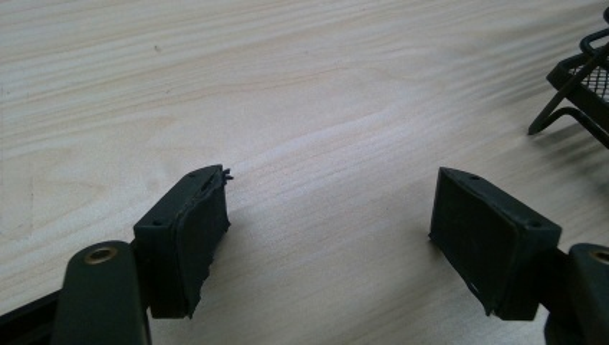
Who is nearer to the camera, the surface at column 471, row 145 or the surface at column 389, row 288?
the surface at column 389, row 288
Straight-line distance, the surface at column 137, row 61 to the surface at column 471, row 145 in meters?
roughly 0.155 meters
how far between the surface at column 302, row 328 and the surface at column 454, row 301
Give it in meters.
roughly 0.051 meters
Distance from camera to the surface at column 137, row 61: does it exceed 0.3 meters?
no
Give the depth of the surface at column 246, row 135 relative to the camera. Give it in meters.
roughly 0.128 meters
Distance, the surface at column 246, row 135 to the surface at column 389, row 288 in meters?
roughly 0.079 meters
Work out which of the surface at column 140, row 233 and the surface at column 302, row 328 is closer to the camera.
the surface at column 140, row 233
